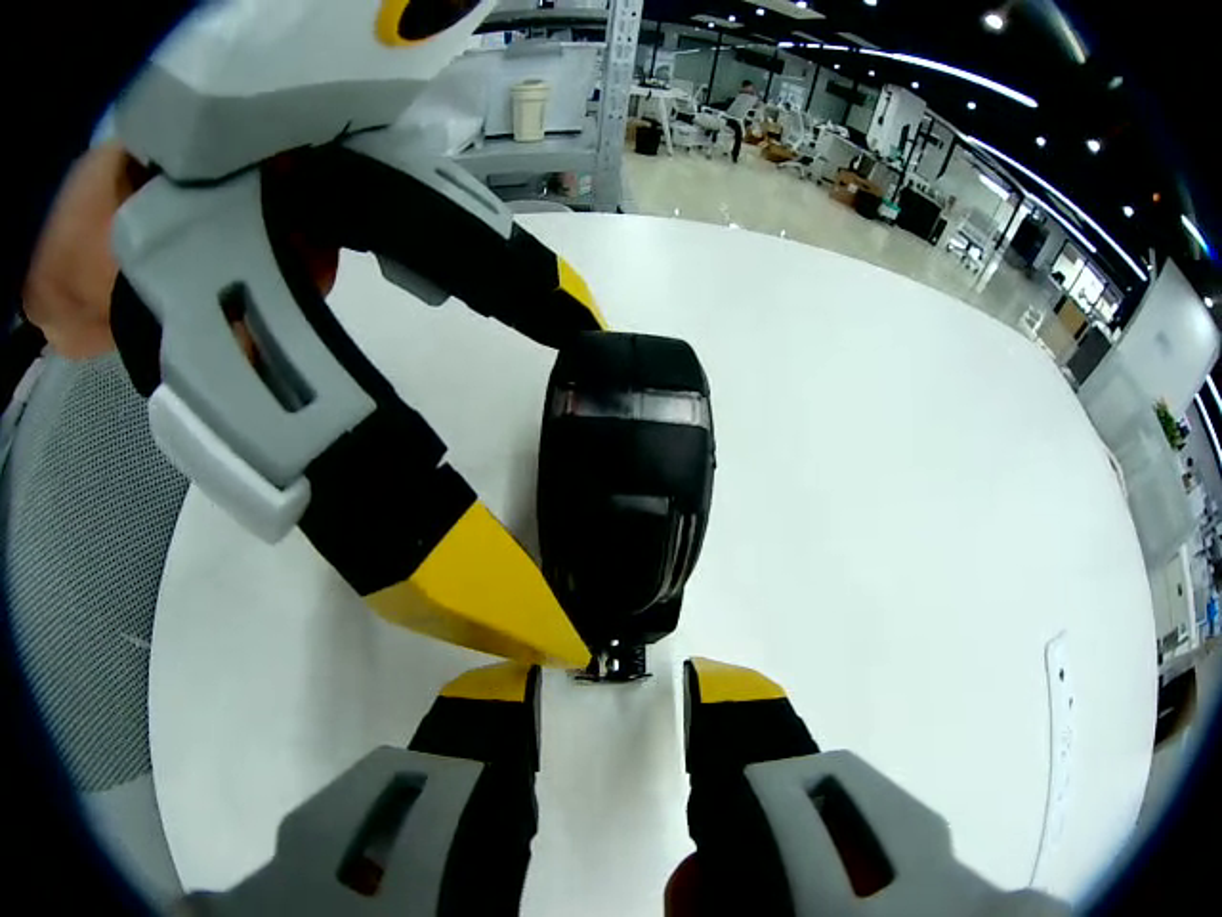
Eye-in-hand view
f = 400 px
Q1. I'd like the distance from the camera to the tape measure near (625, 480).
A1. Roughly 9.0 cm.

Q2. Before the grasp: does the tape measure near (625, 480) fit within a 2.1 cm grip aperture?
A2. No.

